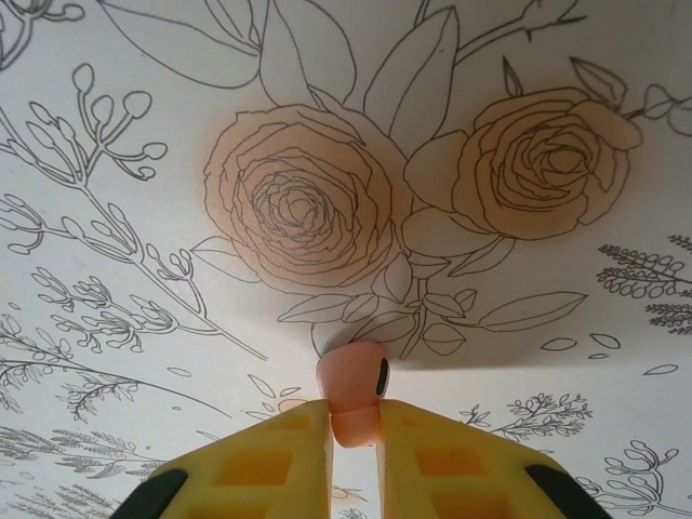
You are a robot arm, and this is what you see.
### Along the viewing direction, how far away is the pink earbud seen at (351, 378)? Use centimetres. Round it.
It's about 9 centimetres away.

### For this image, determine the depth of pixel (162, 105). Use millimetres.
It's about 72 millimetres away.

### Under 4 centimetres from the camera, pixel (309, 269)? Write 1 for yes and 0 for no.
0

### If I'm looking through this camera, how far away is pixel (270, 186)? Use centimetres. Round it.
Around 8 centimetres.

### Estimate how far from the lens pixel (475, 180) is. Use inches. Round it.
Somewhere near 3 inches.

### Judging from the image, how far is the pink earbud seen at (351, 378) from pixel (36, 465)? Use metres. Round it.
Around 0.17 metres.

